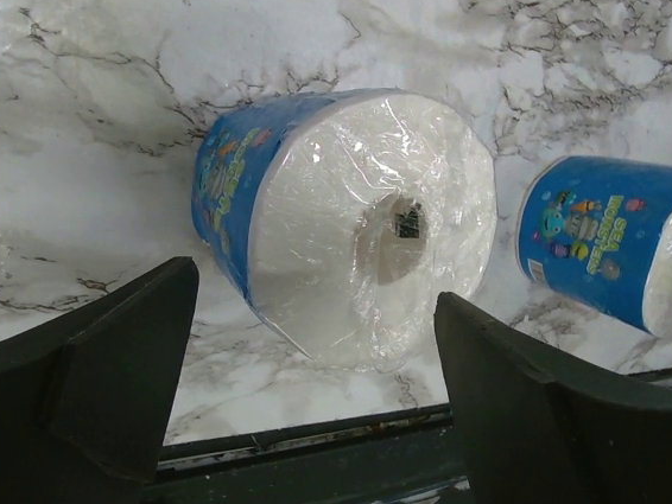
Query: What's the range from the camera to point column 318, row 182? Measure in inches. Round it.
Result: 6 inches.
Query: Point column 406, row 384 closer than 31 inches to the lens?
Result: Yes.
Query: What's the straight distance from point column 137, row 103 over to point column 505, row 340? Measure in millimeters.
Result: 194 millimeters.
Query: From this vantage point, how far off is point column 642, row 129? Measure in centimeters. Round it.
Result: 40 centimeters.
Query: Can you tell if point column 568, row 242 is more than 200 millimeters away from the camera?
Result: Yes.
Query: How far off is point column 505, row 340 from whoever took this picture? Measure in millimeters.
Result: 99 millimeters.
